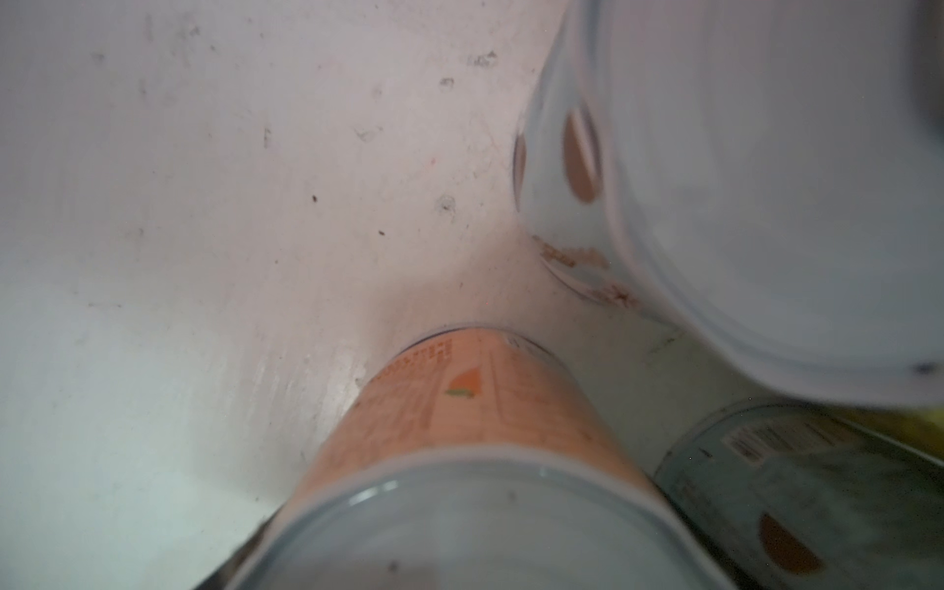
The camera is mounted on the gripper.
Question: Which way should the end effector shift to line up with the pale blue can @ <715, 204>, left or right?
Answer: My answer: right.

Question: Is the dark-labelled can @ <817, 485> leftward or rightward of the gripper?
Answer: Pretty sure it's right.

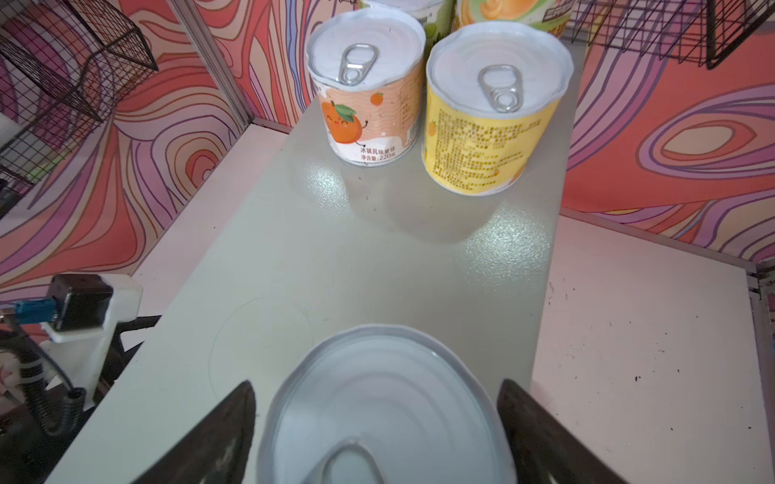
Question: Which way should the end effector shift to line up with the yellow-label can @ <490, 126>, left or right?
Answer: My answer: right.

